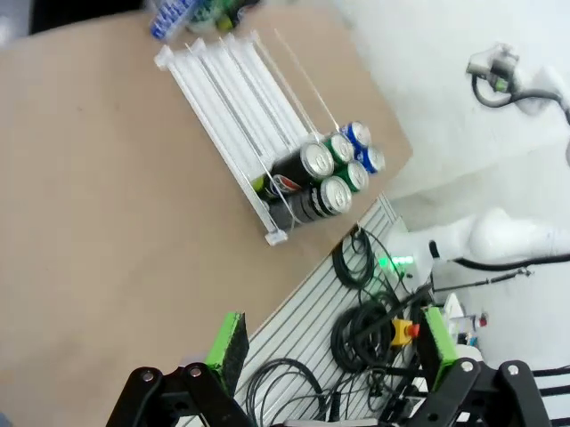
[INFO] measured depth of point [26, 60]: 33 cm.
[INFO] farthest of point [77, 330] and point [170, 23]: Point [170, 23].
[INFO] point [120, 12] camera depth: 45 cm.
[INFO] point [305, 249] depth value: 59 cm.
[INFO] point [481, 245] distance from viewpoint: 73 cm.
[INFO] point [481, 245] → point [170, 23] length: 86 cm.
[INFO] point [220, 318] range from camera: 45 cm.
